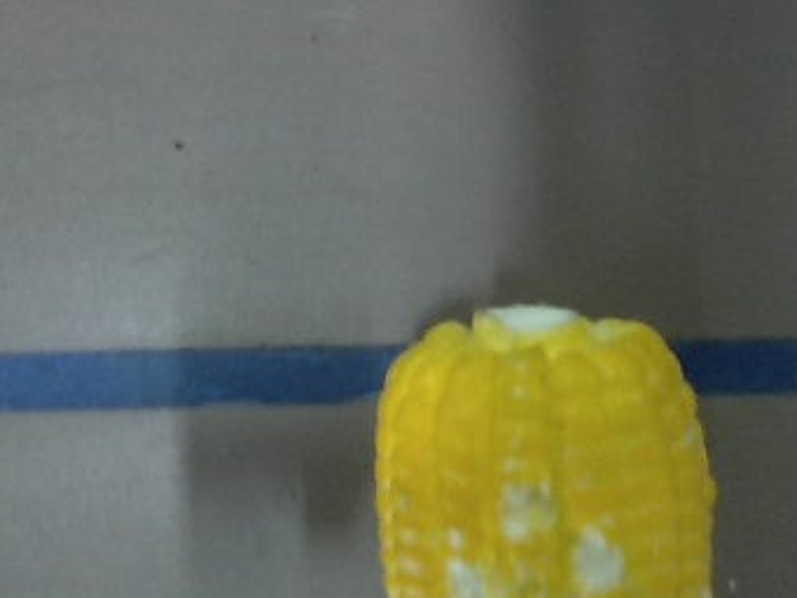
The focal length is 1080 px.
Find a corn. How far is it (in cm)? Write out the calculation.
Position in the image: (545, 489)
Endpoints: (385, 574), (709, 557)
Apparent size = sqrt((709 - 385)^2 + (574 - 557)^2) = 324 px
Physical size ≈ 4.7 cm
Depth = focal length * physical size / apparent size = 1080 * 4.7 / 324 = 15.7 cm
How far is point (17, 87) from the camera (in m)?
0.18
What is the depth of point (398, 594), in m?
0.16
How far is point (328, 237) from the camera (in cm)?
18.8
